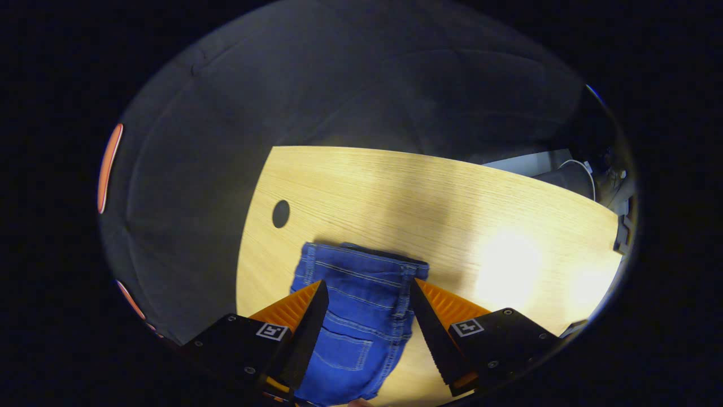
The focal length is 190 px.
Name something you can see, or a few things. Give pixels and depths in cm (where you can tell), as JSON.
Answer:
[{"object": "back pocket", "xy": [342, 347]}, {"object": "waist", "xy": [366, 258], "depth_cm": 19.9}]

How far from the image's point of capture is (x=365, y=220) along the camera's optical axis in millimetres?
249

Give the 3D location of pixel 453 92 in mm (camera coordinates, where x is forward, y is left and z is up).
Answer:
(411, -289, 418)

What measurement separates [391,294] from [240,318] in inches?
5.91

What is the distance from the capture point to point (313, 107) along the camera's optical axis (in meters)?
0.413

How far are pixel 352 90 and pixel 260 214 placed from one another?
17.57 inches

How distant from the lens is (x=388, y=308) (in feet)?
0.543

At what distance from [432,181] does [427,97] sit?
1.493 feet

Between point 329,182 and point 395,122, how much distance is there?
1.409ft

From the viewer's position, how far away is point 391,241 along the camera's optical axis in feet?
0.728

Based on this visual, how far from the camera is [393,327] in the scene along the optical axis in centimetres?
15.8

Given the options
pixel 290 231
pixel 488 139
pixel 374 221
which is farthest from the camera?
pixel 488 139

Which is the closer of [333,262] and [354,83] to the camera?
[333,262]

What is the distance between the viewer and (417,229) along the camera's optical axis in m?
0.211

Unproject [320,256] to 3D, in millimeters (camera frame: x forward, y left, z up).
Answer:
(220, 54, -70)

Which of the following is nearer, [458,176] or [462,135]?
[458,176]

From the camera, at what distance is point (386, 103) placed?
47.8cm

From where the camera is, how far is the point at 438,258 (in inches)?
7.39
